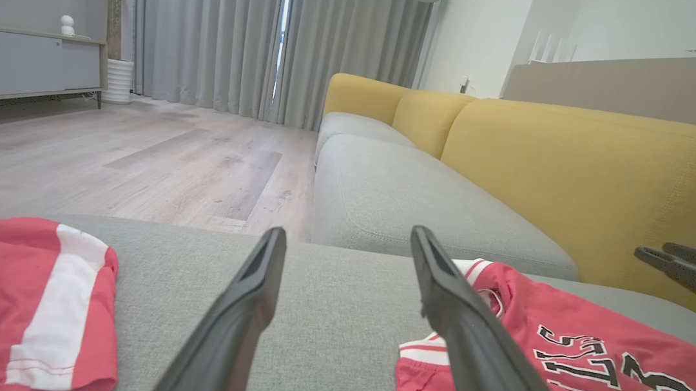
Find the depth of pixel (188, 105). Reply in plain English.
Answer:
Depth: 3.41 m.
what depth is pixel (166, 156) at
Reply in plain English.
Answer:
Around 1.72 m.
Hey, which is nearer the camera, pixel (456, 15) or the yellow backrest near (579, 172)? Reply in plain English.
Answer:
The yellow backrest near (579, 172) is closer to the camera.
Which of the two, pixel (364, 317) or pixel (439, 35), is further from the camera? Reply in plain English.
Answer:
Pixel (439, 35) is further away.
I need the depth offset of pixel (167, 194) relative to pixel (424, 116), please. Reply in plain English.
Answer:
About -0.69 m.
